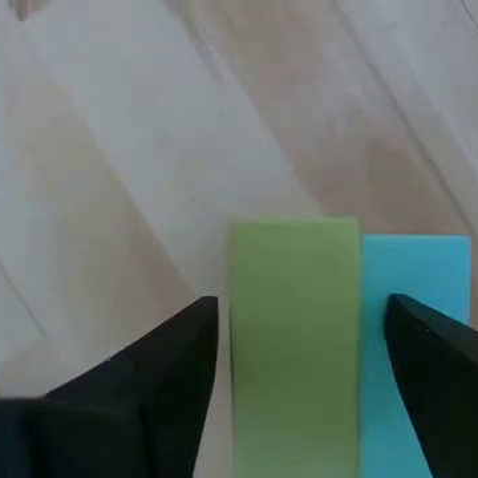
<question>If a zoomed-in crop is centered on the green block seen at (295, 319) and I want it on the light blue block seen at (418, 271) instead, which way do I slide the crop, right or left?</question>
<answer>right</answer>
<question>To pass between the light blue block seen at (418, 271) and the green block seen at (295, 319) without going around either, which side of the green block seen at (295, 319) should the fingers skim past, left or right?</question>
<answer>right</answer>
